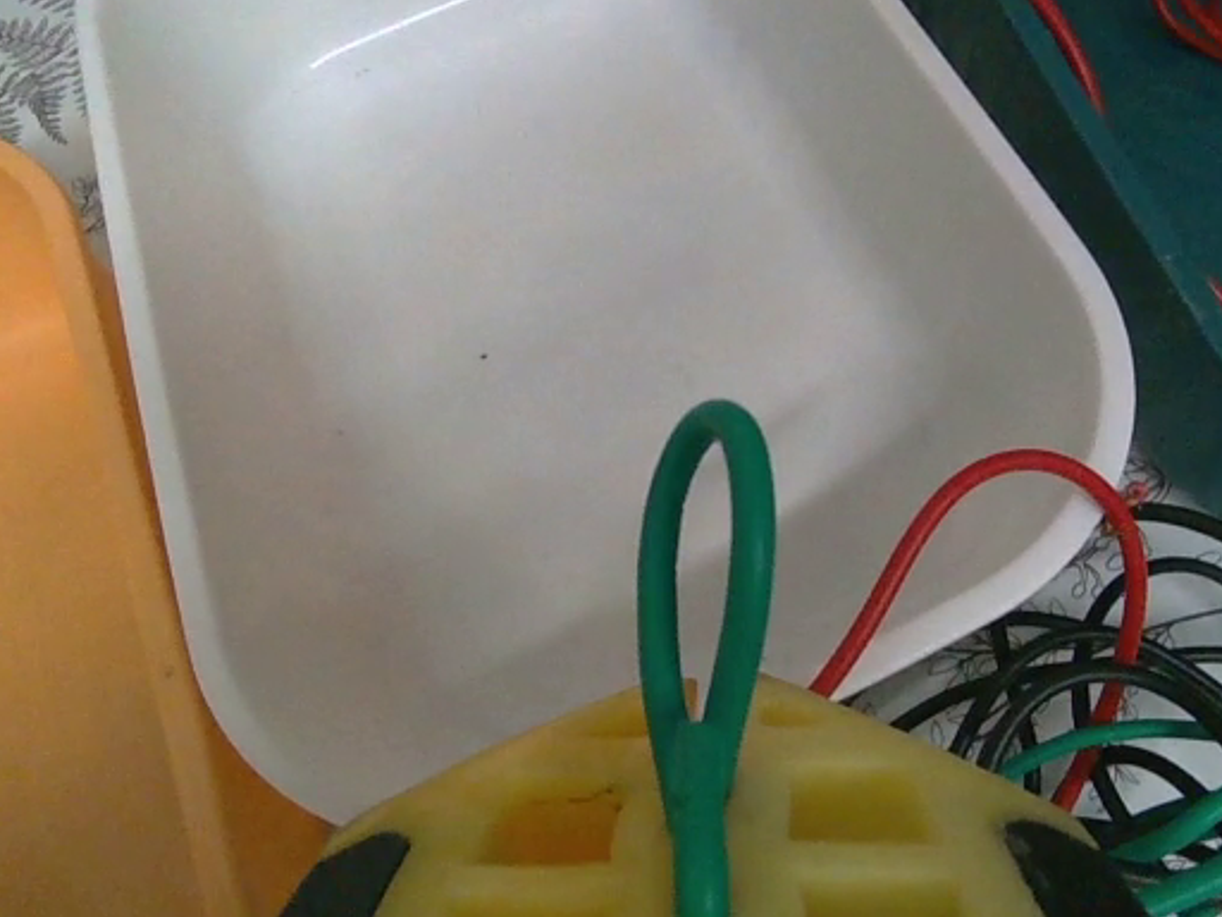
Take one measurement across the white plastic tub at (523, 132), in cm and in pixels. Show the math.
Actual span ≈ 16.3 cm
Edges: (138, 374), (986, 119)
Apparent span = √((986 − 138)² + (374 − 119)²) = 886 px
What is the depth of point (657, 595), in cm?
7.0
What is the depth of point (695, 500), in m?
0.214
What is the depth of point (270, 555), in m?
0.188
